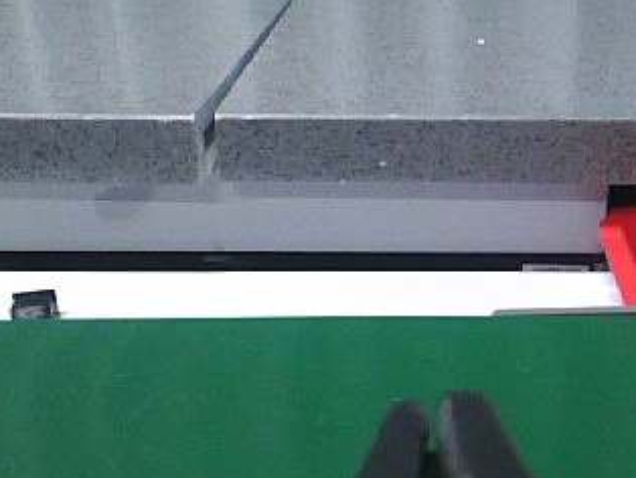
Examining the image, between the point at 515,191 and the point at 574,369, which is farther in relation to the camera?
the point at 515,191

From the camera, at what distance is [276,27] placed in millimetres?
712

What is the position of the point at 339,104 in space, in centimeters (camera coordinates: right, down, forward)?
(1.2, -7.4, 54.7)

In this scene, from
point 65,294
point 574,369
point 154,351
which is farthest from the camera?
point 65,294

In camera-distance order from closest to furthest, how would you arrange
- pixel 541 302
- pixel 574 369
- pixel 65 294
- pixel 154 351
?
pixel 574 369 < pixel 154 351 < pixel 541 302 < pixel 65 294

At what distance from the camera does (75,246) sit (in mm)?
597

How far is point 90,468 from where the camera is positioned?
31.9 cm

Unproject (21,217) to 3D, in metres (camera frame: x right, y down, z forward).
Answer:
(-0.167, -0.013, 0.590)

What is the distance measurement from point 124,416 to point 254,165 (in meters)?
0.225

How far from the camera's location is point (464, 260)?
575mm

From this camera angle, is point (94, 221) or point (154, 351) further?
point (94, 221)

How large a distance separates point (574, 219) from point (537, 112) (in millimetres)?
69

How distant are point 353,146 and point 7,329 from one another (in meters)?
0.209

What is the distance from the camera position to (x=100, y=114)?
0.544m

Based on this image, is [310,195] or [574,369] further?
[310,195]

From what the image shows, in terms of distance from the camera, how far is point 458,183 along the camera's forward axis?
0.537 m

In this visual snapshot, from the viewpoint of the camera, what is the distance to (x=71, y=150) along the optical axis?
0.549m

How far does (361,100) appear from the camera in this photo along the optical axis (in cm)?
55.3

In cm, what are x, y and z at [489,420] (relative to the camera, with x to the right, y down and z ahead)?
(1.8, 1.9, 10.6)

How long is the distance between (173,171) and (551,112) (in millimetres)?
206

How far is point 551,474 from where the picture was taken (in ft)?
0.984

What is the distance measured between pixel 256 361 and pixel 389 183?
20.6 centimetres
